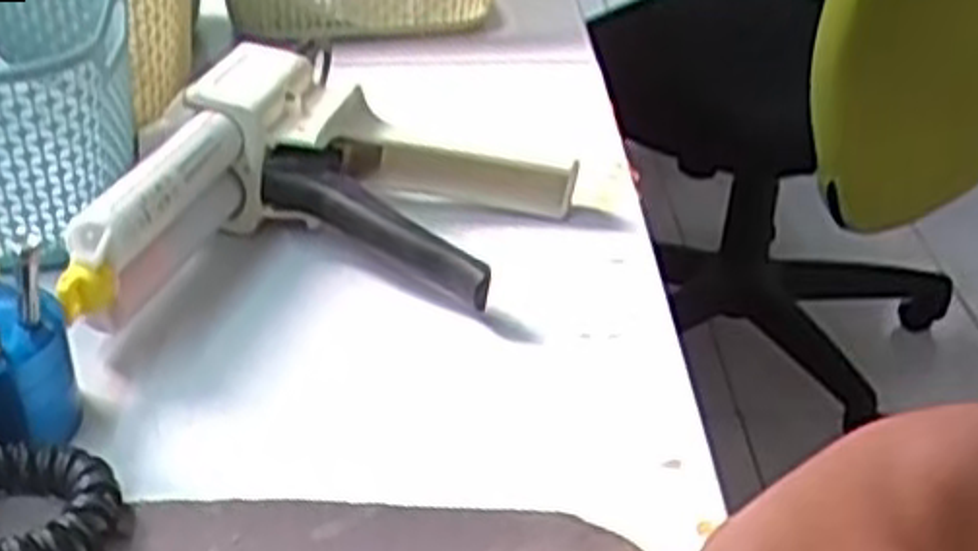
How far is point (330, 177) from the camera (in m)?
0.40
